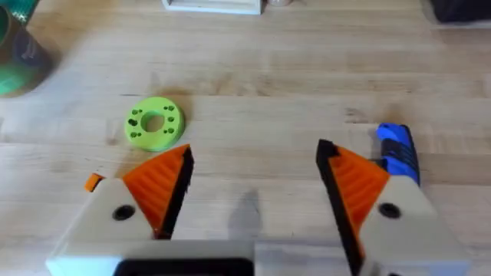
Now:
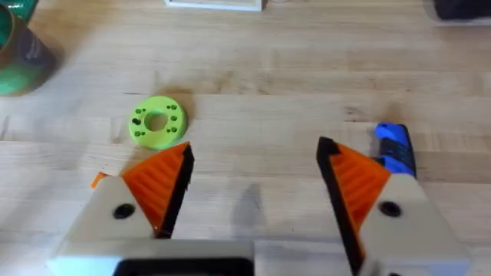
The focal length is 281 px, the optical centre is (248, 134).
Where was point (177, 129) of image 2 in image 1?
[174, 130]
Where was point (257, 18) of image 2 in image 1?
[256, 21]
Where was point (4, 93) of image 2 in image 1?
[0, 93]
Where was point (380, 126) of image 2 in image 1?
[381, 126]
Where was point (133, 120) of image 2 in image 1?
[129, 121]
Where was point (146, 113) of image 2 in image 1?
[143, 114]
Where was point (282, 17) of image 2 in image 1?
[281, 19]
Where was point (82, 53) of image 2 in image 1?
[79, 55]
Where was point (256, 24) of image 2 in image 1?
[255, 26]
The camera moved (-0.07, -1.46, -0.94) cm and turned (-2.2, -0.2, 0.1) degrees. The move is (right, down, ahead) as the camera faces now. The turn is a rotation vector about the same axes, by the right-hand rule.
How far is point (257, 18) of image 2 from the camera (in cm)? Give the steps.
In image 1: (256, 21)
Lens distortion: small
With the camera's turn undone = (256, 21) rotated by (2.2, 0.2, -0.1) degrees = (257, 8)
Shift in y = 8 - 18 = -10 px
Pixels from centre = 8 - 134 = -126 px
Depth = (focal length * move down - pixels from centre * move ahead) / shift = (281 * (-1.46) - (-126) * (-0.94)) / (-10) = (-410.26 - 118.44) / (-10) = -528.7 / (-10) = 52.9 cm
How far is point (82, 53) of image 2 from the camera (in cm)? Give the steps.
In image 1: (79, 55)
Lens distortion: small
With the camera's turn undone = (79, 55) rotated by (2.2, 0.2, -0.1) degrees = (78, 44)
Shift in y = 44 - 53 = -9 px, too small to triangulate
Depth: about 52.3 cm
